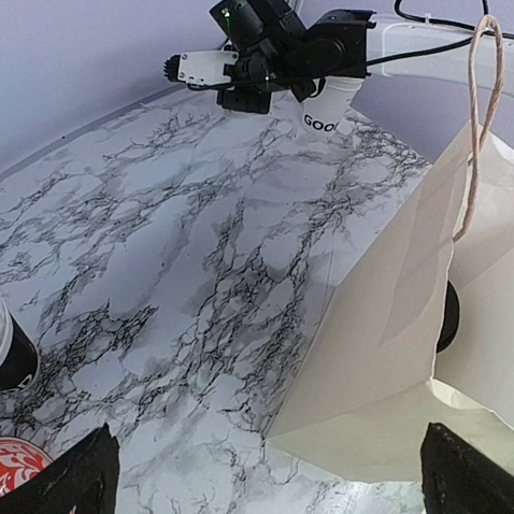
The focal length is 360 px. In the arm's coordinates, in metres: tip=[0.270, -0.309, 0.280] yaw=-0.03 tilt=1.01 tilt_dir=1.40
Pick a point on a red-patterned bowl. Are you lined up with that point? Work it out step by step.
Red-patterned bowl: at (4, 462)
Where the gripper would land if lowered vertically: (212, 463)
Error right in the image: about -0.203 m
Error up in the image: about -0.029 m
Image right, in the arm's axes = (cos(yaw), sin(yaw)) = (cos(-0.03), sin(-0.03)) = (1.000, -0.030)
Image up, in the arm's axes = (-sin(yaw), cos(yaw)) = (0.030, 1.000)
Move = error right * image right + error up * image up = -0.203 * (1.000, -0.030) + (-0.029) * (0.030, 1.000) = (-0.204, -0.023) m
Target = tip + move = (0.270, -0.309) + (-0.204, -0.023) = (0.066, -0.332) m
Distance to move = sqrt((-0.204)^2 + (-0.023)^2) = 0.205 m
Lined up (within 0.02 m)? 0.205 >= 0.02, so no
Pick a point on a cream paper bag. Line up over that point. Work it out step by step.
Cream paper bag: at (513, 387)
Where the gripper would land if lowered vertically: (212, 463)
Error right in the image: about 0.188 m
Error up in the image: about 0.029 m
Image right, in the arm's axes = (cos(yaw), sin(yaw)) = (cos(-0.03), sin(-0.03)) = (1.000, -0.030)
Image up, in the arm's axes = (-sin(yaw), cos(yaw)) = (0.030, 1.000)
Move = error right * image right + error up * image up = 0.188 * (1.000, -0.030) + 0.029 * (0.030, 1.000) = (0.189, 0.023) m
Target = tip + move = (0.270, -0.309) + (0.189, 0.023) = (0.459, -0.286) m
Distance to move = sqrt(0.189^2 + 0.023^2) = 0.190 m
Lined up before moving (within 0.02 m)? 0.190 >= 0.02, so no
